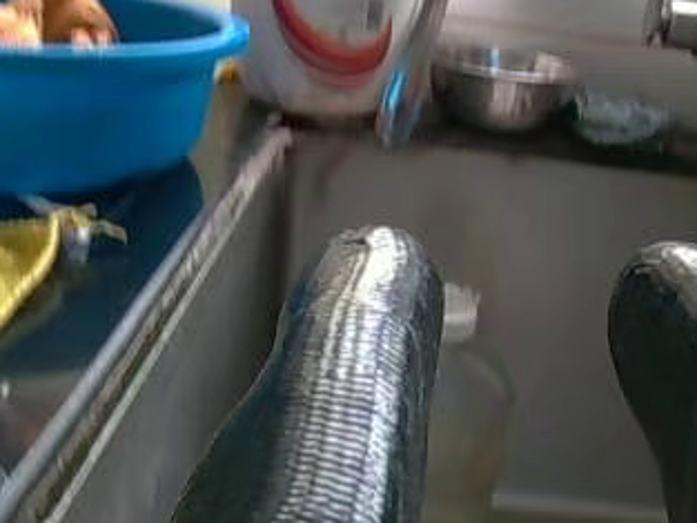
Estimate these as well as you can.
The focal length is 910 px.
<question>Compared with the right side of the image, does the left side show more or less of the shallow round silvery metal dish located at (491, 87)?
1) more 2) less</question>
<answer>2) less</answer>
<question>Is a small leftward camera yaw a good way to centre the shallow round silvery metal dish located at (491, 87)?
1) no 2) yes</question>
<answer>1) no</answer>
